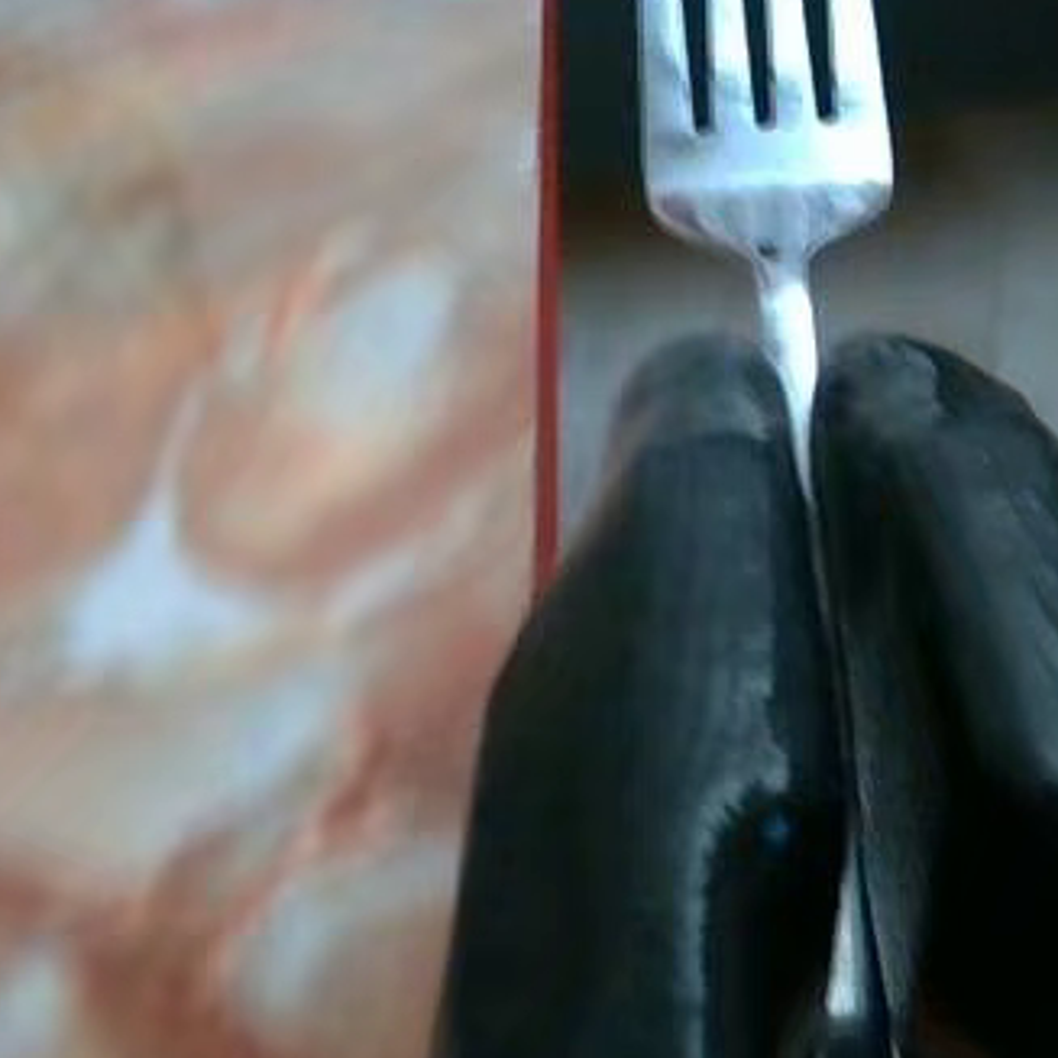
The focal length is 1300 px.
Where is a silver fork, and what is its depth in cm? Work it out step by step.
Pixel: (755, 192)
Edges: (646, 161), (887, 131)
Apparent size = sqrt((887 - 646)^2 + (161 - 131)^2) = 243 px
True size ≈ 2.2 cm
Depth = focal length * true size / apparent size = 1300 * 2.2 / 243 = 11.8 cm
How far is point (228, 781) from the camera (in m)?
0.189
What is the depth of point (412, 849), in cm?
17.1
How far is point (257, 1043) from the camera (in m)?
0.153
